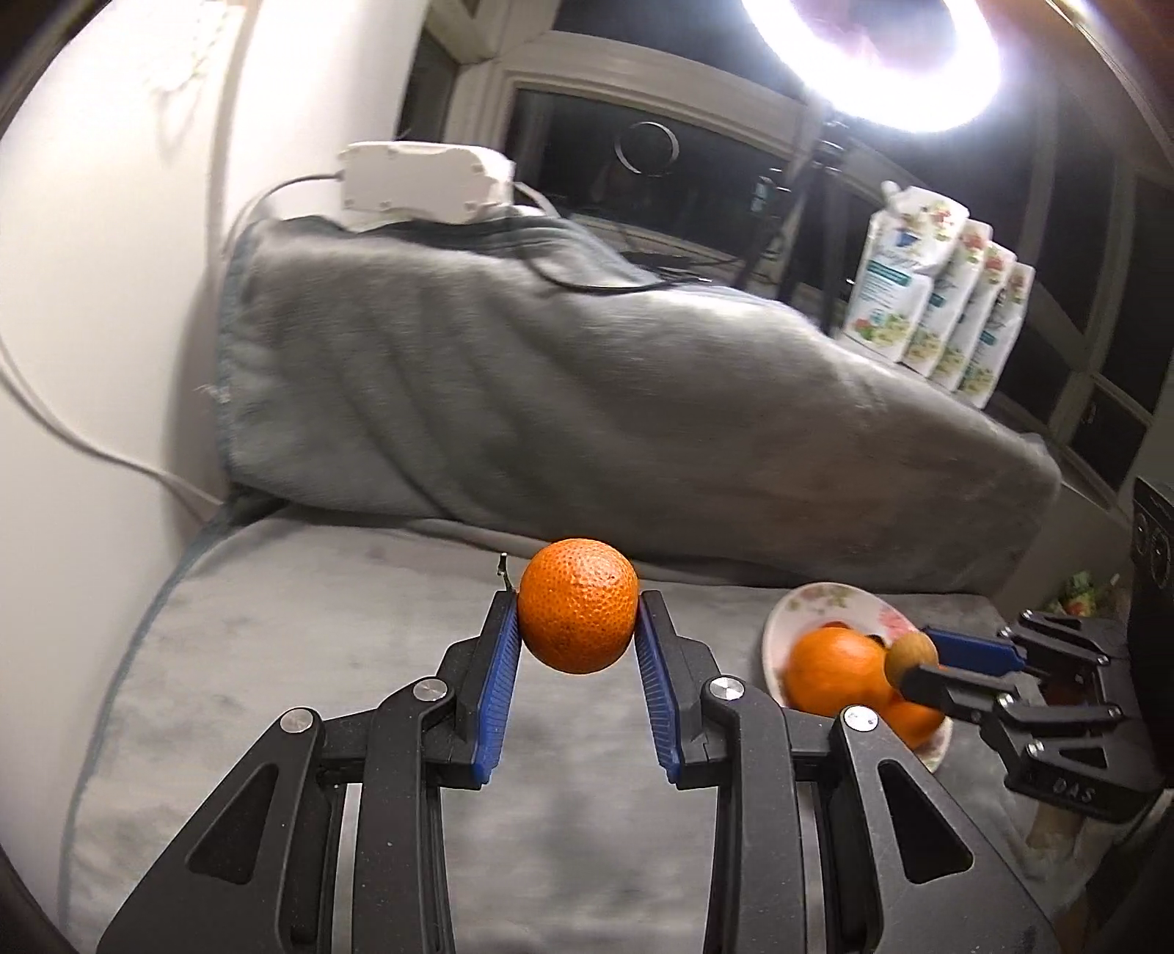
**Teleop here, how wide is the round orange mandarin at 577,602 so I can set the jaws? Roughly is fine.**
3 cm

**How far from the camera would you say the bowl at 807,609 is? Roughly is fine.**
30 cm

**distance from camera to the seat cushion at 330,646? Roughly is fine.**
23 cm

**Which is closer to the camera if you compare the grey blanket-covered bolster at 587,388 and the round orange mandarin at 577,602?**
the round orange mandarin

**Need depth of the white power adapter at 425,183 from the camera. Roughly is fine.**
22 cm

